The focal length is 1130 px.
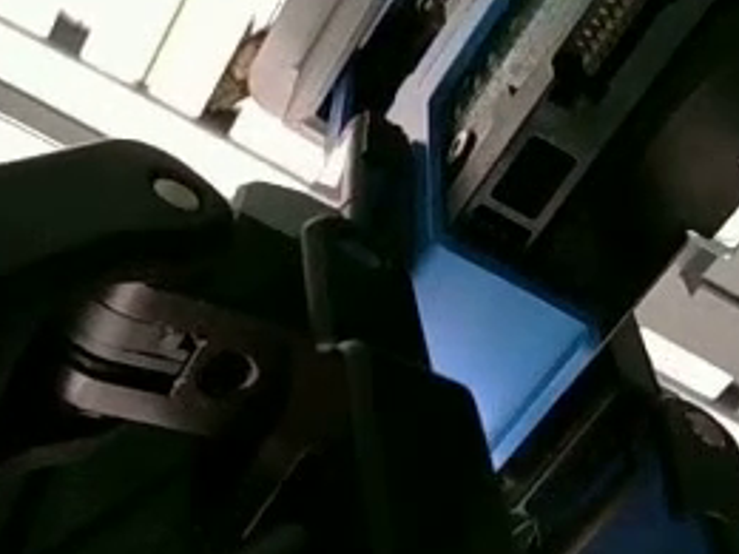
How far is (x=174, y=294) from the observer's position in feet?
0.339

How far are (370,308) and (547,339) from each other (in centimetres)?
2.9

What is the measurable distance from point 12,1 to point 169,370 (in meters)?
0.189

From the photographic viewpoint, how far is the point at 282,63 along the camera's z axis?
0.264 m

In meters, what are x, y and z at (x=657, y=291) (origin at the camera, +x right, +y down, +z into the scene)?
(0.073, 0.004, 0.285)

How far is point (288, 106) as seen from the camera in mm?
266

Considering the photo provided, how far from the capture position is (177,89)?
0.275 meters

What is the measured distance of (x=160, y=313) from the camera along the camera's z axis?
103mm

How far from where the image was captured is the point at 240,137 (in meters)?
0.280

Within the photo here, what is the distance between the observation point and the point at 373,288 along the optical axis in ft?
0.372

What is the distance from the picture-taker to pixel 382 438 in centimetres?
8.8

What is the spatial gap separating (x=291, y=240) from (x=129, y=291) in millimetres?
27

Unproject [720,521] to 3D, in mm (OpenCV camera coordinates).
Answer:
(34, 23, 107)

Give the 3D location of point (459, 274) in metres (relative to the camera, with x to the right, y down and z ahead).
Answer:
(0.010, 0.000, 0.126)

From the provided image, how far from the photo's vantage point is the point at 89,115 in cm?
27.9
